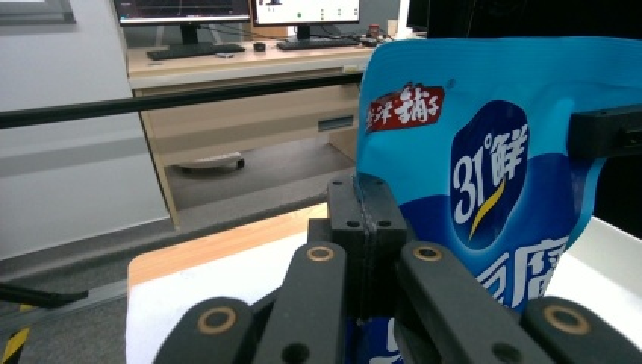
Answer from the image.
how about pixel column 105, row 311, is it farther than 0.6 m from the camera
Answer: yep
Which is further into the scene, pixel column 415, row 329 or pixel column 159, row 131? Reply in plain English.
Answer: That's pixel column 159, row 131.
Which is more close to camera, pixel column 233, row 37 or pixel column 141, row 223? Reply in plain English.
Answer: Closer: pixel column 141, row 223
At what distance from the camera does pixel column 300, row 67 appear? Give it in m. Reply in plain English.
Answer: 1.48 m, roughly.
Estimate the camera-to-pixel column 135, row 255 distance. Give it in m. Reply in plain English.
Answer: Roughly 1.42 m from the viewpoint.
